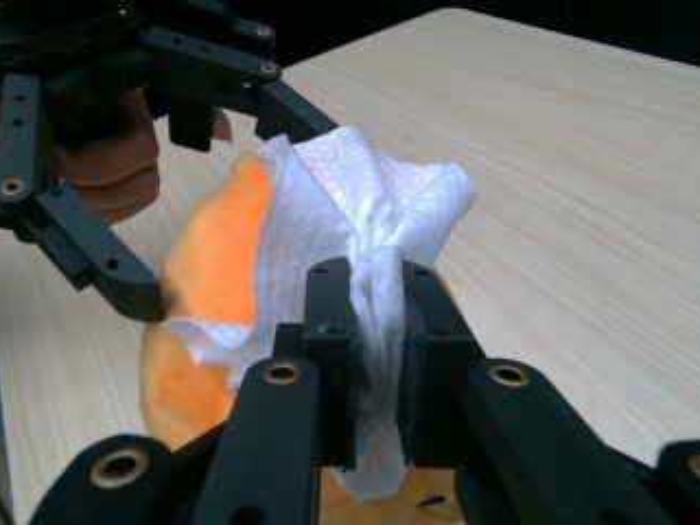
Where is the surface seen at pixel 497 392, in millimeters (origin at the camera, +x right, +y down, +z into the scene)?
(19, 17, 65)

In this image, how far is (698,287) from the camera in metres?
0.270

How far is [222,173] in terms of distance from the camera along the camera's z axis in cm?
40.7

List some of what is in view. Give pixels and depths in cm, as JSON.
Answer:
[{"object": "wipe", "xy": [353, 235], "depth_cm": 10.0}]

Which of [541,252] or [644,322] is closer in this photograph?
[644,322]

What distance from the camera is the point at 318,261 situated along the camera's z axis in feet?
0.332

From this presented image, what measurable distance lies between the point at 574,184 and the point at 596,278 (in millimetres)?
92

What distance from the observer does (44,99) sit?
0.144 m

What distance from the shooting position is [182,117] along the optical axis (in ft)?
0.606

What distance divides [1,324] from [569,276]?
363 mm

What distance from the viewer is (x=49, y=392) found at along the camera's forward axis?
0.850 feet

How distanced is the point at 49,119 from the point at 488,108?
0.377 m

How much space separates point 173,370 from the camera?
0.111m

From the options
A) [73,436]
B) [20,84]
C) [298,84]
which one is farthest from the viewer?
[298,84]

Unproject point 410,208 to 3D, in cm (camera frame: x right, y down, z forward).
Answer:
(1.3, -1.2, 10.6)

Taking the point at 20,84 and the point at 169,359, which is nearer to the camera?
the point at 169,359

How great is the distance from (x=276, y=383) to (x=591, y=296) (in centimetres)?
25.3

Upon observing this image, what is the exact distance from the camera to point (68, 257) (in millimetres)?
119
